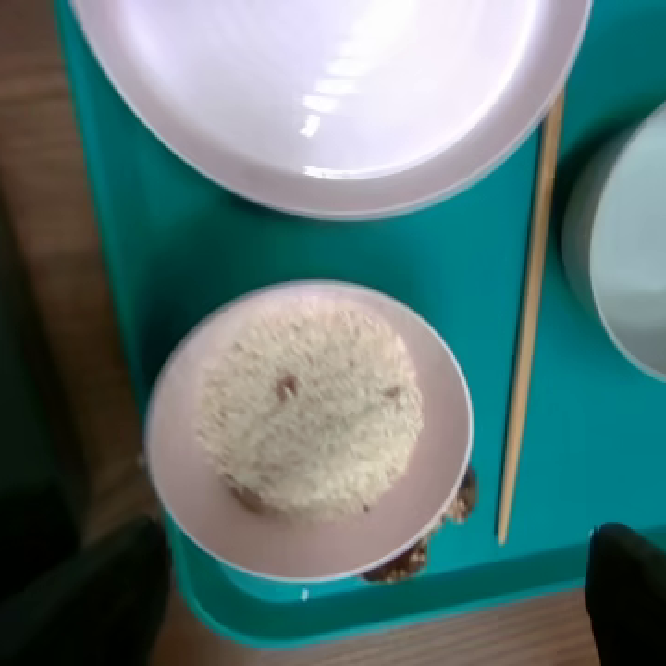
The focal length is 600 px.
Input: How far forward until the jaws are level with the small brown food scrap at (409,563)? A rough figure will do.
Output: 12 cm
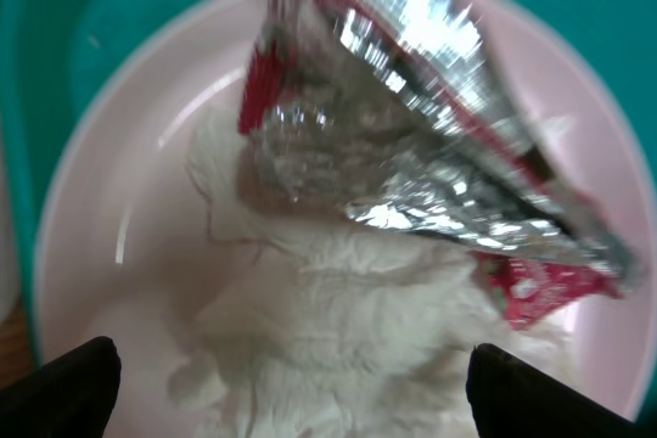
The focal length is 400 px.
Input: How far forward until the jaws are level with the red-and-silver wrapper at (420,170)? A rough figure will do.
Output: 2 cm
